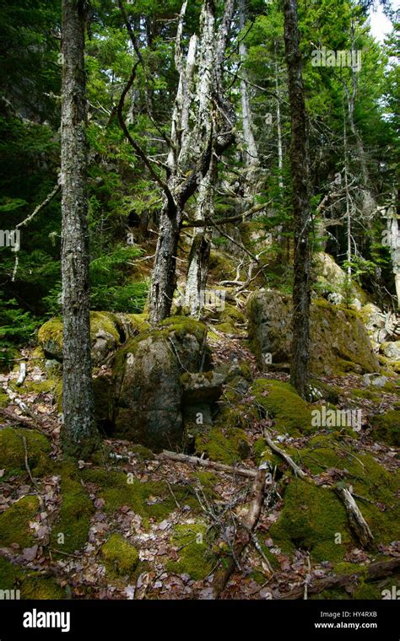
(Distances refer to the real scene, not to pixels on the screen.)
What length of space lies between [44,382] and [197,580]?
488cm

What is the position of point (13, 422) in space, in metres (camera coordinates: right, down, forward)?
(-3.14, 1.72, 5.70)

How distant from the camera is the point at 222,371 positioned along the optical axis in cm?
824

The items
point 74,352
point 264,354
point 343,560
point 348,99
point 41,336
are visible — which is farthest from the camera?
point 348,99

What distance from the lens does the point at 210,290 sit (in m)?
14.1

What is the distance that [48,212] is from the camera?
9328mm

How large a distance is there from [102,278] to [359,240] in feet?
63.7

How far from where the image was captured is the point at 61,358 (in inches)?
284

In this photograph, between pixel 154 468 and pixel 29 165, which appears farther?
pixel 29 165

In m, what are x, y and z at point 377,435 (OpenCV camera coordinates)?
(3.73, 2.42, 7.13)

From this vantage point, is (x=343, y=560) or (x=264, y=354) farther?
(x=264, y=354)

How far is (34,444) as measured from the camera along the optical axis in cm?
514

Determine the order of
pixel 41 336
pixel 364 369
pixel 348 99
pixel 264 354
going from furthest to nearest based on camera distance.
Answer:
pixel 348 99 > pixel 364 369 > pixel 264 354 > pixel 41 336

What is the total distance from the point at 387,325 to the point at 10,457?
60.3 feet

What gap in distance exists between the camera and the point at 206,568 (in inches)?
161

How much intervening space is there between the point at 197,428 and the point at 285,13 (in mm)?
8665

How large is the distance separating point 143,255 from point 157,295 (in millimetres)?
8298

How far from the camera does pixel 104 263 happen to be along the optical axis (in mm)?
9094

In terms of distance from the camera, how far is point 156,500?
5.01m

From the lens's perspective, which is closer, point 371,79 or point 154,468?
point 154,468

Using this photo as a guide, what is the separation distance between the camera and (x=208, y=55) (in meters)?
8.90

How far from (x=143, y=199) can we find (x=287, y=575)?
1494cm

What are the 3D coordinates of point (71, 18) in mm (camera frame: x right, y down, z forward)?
(-2010, -4725, 5301)
